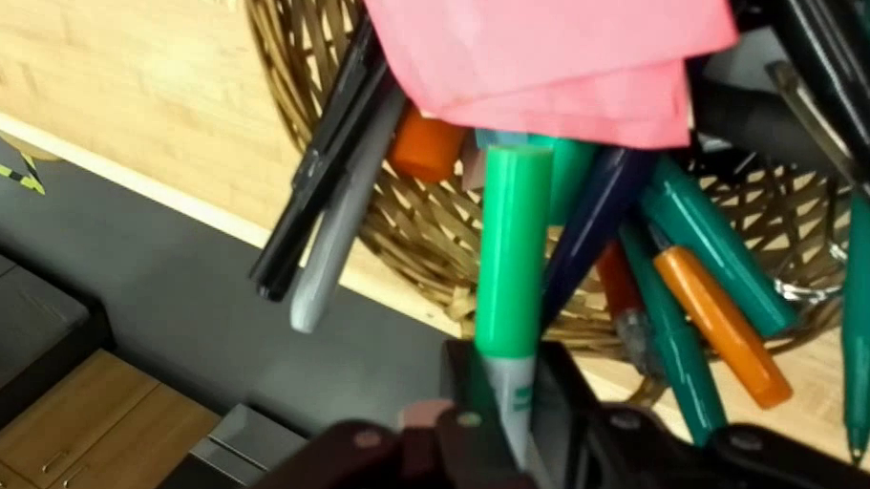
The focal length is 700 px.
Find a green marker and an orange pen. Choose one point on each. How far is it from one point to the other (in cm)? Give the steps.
Green marker: at (506, 332), depth ≈ 15.0 cm
Orange pen: at (731, 334), depth ≈ 15.7 cm
Gap in the image plane ≈ 5.1 cm
Depth gap = 15.7 - 15.0 = 0.7 cm
Straight-line distance = sqrt(gap in the image plane^2 + depth gap^2) = sqrt(5.1^2 + 0.7^2) = 5.1 cm
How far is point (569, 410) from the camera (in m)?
0.14
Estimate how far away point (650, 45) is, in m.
0.12
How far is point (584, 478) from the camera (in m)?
0.13
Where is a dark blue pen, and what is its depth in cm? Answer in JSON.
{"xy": [621, 172], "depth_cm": 15.0}
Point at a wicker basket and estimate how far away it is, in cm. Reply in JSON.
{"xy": [286, 0], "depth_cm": 18.9}
